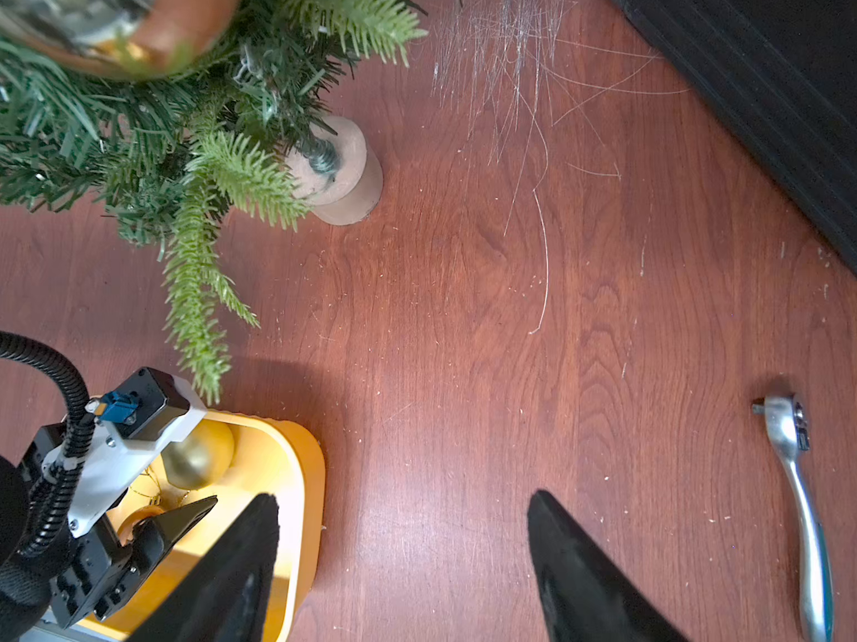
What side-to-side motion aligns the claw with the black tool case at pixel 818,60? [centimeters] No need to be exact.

22 to the right

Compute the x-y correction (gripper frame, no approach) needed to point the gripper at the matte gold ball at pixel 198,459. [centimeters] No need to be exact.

18 to the left, then 17 down

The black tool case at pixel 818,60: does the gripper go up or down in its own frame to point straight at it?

up

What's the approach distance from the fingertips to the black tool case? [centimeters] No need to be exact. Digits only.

17

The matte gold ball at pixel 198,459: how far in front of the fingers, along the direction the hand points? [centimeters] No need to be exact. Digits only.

17

